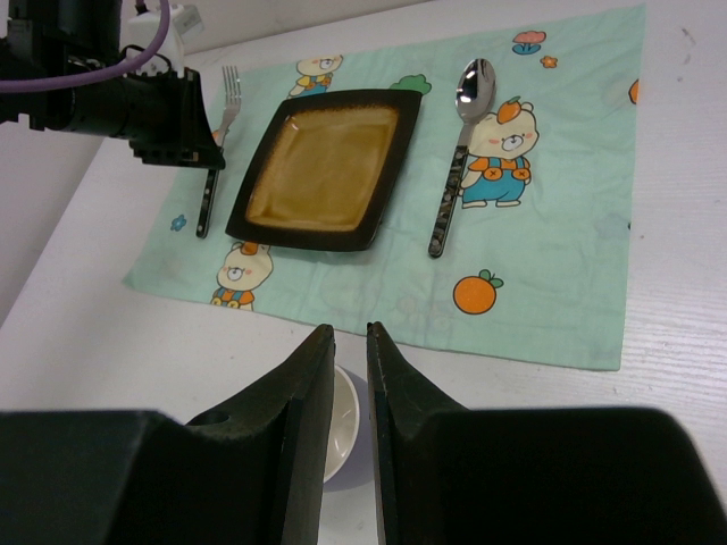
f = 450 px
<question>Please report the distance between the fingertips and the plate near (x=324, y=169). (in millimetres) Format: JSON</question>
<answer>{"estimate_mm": 380}</answer>
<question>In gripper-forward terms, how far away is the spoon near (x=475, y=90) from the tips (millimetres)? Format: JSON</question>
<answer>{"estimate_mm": 339}</answer>
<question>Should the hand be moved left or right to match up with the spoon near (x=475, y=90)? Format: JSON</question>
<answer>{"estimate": "right"}</answer>
